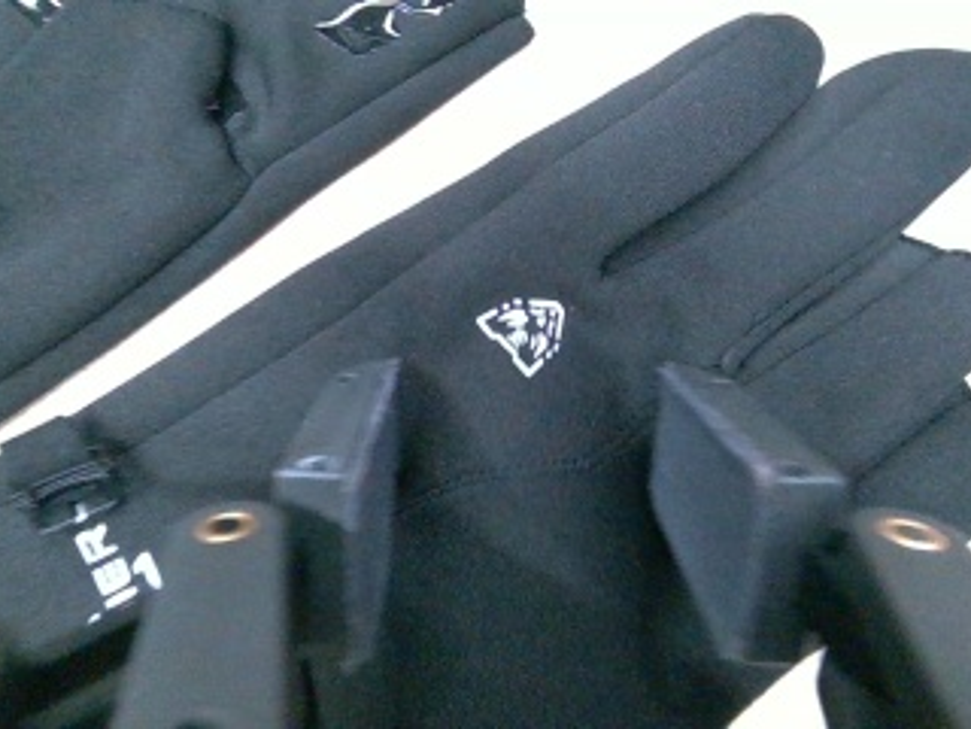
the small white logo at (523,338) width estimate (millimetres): 10
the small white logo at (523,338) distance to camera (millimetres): 94
